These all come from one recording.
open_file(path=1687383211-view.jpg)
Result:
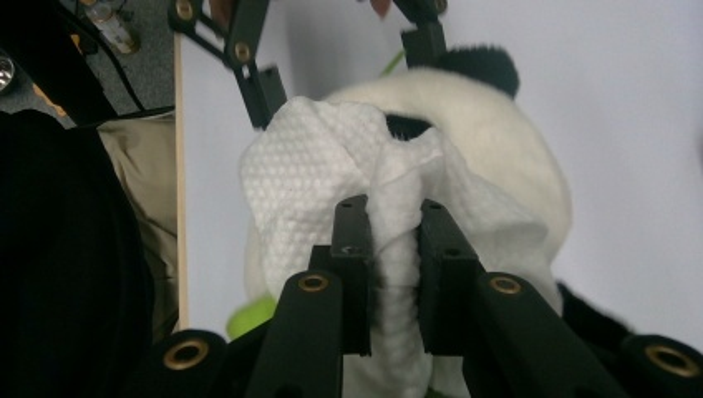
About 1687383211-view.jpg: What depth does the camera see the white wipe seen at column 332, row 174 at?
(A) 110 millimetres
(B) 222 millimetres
(A) 110 millimetres

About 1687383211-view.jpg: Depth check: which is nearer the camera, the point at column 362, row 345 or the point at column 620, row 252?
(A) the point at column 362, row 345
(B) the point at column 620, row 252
(A) the point at column 362, row 345

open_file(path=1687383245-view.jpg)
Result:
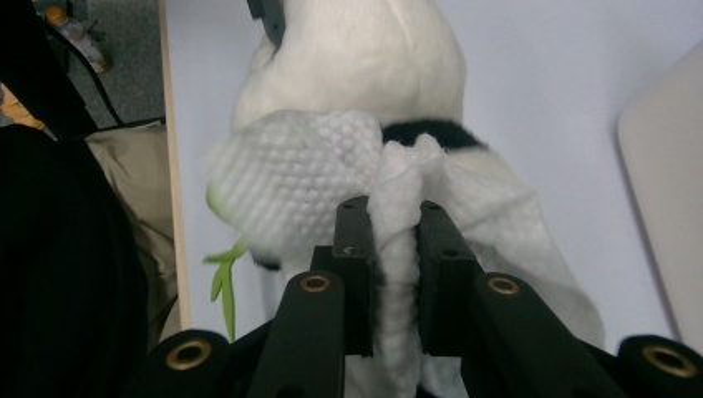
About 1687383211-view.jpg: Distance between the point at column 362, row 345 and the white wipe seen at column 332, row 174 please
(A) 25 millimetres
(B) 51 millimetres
(B) 51 millimetres

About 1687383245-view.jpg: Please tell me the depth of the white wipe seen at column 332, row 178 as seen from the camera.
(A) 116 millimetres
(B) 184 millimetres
(A) 116 millimetres

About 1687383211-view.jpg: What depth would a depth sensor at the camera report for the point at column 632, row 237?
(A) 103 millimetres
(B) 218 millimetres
(B) 218 millimetres

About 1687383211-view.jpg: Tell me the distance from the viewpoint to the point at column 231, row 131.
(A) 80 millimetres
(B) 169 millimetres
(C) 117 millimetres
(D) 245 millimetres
(D) 245 millimetres

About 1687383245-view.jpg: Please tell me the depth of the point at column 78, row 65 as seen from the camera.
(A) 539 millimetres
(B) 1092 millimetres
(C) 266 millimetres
(B) 1092 millimetres

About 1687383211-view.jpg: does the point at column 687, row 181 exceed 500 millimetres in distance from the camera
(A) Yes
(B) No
(B) No

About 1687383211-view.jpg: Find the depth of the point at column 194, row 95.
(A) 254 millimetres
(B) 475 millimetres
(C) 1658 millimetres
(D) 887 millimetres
(A) 254 millimetres

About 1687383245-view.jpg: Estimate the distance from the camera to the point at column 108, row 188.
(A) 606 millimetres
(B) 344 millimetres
(B) 344 millimetres

